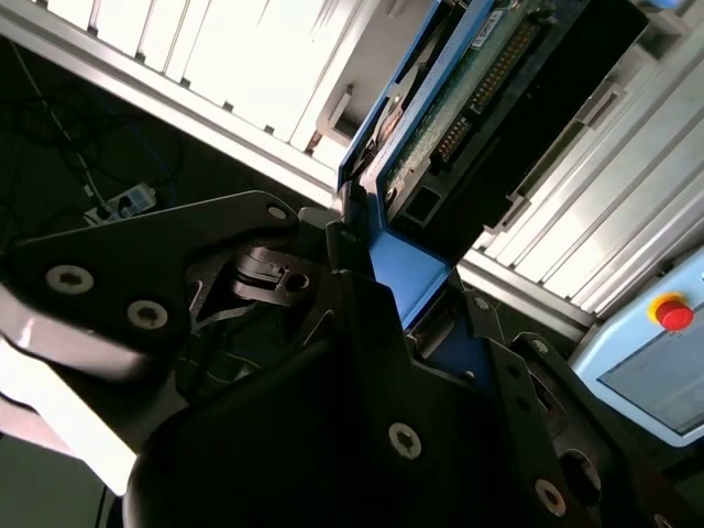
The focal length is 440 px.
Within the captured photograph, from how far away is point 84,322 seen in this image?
0.063 metres

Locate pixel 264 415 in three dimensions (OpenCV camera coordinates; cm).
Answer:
(-1.3, 2.4, 6.7)

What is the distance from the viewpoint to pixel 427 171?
12.3 cm

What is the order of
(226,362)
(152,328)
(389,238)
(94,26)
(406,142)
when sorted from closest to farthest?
(152,328), (389,238), (406,142), (94,26), (226,362)

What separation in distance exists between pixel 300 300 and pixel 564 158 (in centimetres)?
36.9

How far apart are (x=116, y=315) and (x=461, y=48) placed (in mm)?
133

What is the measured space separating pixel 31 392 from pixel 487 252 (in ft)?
1.394

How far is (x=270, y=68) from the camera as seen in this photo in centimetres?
36.3

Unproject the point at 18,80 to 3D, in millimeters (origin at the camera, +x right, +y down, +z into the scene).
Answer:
(-886, -482, 1148)

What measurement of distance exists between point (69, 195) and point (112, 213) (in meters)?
0.134

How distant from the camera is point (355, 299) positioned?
9.1cm

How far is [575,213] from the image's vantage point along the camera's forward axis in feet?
1.390

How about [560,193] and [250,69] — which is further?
[560,193]

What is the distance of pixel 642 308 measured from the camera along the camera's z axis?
434mm

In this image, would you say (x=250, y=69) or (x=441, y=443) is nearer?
(x=441, y=443)

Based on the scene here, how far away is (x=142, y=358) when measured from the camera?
0.064 meters

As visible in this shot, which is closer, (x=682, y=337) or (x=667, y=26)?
(x=667, y=26)

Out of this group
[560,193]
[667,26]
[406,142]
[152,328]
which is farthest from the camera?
[560,193]

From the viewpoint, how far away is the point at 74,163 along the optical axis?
1252 millimetres

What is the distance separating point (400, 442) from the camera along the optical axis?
2.60 inches

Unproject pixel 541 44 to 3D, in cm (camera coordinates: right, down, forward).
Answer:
(4.7, -5.3, 10.6)

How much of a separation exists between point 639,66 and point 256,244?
383 mm

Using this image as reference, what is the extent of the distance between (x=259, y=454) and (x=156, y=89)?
1.276 feet
